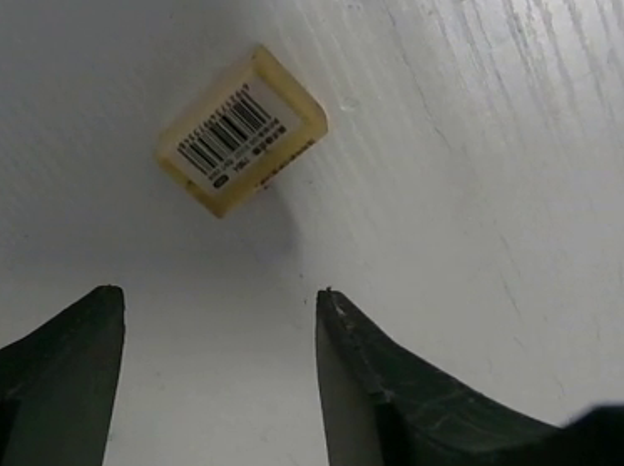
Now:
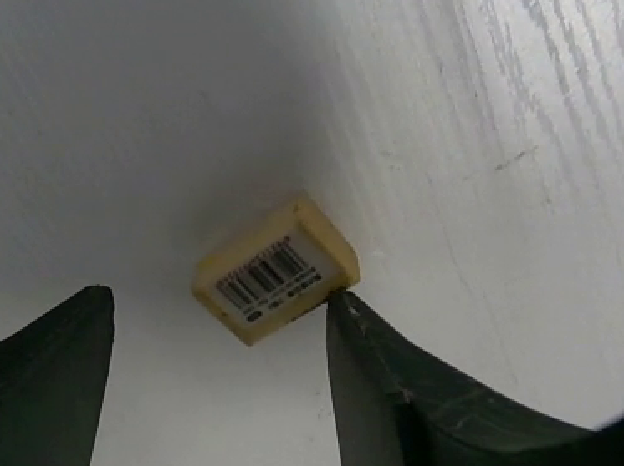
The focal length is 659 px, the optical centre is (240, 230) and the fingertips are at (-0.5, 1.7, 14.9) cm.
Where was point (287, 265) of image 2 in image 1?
[249, 118]
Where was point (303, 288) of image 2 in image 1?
[268, 143]
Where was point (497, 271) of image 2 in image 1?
[474, 117]
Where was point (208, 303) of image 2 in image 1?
[173, 171]
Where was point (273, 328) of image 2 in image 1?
[242, 194]
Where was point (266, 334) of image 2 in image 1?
[236, 202]
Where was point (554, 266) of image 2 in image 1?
[533, 106]
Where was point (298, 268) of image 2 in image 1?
[261, 120]
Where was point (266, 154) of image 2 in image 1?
[218, 4]
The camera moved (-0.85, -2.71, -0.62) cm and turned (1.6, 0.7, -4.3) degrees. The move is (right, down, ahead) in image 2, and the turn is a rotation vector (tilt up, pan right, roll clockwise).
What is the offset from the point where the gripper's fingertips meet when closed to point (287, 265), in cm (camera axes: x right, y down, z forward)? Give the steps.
In image 1: (249, 118)
Lens distortion: small
Without the rotation = (249, 118) rotated by (-1.6, -0.7, 4.3) degrees = (249, 138)
Disparity in y = 138 - 265 = -127 px
Pixels from centre = 138 - 230 = -92 px
Depth = (focal length * move down - pixels from centre * move ahead) / disparity = (659 * (-2.71) - (-92) * (-0.62)) / (-127) = (-1785.89 - 57.04) / (-127) = -1842.93 / (-127) = 14.5 cm
Right of the camera = (x - centre x) * depth / focal length = (287 - 240) * 14.5 / 659 = 1.0 cm
Down from the camera = (y - centre y) * depth / focal length = (265 - 230) * 14.5 / 659 = 0.8 cm
Offset = (right, down, depth) - fingertips = (1.0, 0.8, 14.5) - (-0.5, 1.7, 14.9) = (1.5, -0.9, -0.4) cm
Between the fingers? yes
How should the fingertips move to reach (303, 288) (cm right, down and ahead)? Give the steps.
In image 1: (268, 143)
Lens distortion: small
Without the rotation = (268, 143) rotated by (-1.6, -0.7, 4.3) degrees = (266, 164)
Disparity in y = 164 - 288 = -124 px
Pixels from centre = 164 - 230 = -66 px
Depth = (focal length * move down - pixels from centre * move ahead) / disparity = (659 * (-2.71) - (-66) * (-0.62)) / (-124) = (-1785.89 - 40.92) / (-124) = -1826.81 / (-124) = 14.7 cm
Right of the camera = (x - centre x) * depth / focal length = (303 - 240) * 14.7 / 659 = 1.4 cm
Down from the camera = (y - centre y) * depth / focal length = (288 - 230) * 14.7 / 659 = 1.3 cm
Offset = (right, down, depth) - fingertips = (1.4, 1.3, 14.7) - (-0.5, 1.7, 14.9) = (1.9, -0.4, -0.2) cm
Between the fingers? yes
